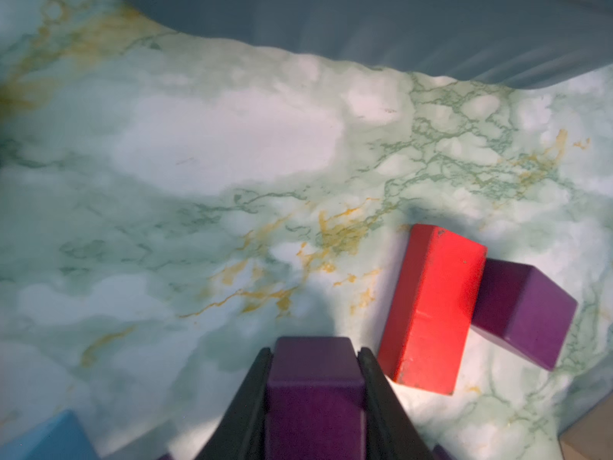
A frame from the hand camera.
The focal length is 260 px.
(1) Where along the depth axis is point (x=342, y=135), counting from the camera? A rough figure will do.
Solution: 11 centimetres
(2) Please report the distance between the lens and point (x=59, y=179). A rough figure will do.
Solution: 9 centimetres
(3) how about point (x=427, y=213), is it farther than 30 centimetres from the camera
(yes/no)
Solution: no
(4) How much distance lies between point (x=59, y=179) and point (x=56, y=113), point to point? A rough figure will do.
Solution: 2 centimetres
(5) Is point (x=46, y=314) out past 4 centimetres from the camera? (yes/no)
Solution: yes
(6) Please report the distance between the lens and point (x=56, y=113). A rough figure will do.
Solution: 9 centimetres
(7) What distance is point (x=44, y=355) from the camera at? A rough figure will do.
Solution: 9 centimetres
